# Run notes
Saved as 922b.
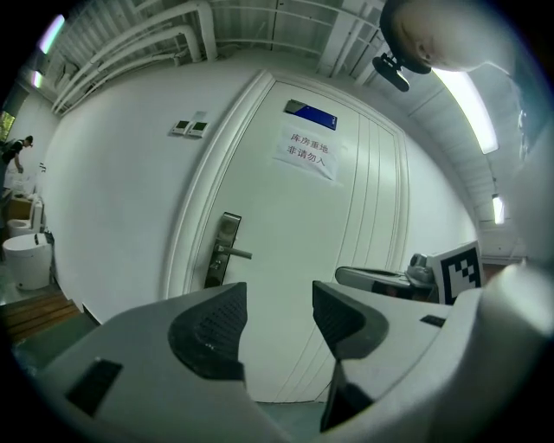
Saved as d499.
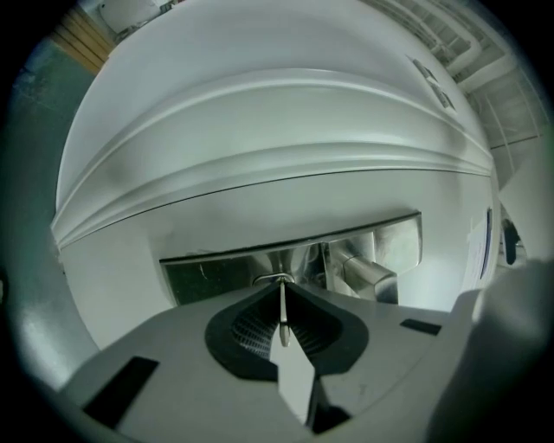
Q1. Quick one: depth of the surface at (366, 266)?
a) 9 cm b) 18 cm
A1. a

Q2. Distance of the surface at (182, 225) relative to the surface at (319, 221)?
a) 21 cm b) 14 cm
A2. b

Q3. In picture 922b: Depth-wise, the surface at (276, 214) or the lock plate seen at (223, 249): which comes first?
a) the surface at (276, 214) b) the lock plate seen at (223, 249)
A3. b

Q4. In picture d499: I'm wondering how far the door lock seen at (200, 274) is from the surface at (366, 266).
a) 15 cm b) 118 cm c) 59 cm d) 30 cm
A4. a

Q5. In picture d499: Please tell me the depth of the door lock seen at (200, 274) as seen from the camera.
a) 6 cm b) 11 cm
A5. b

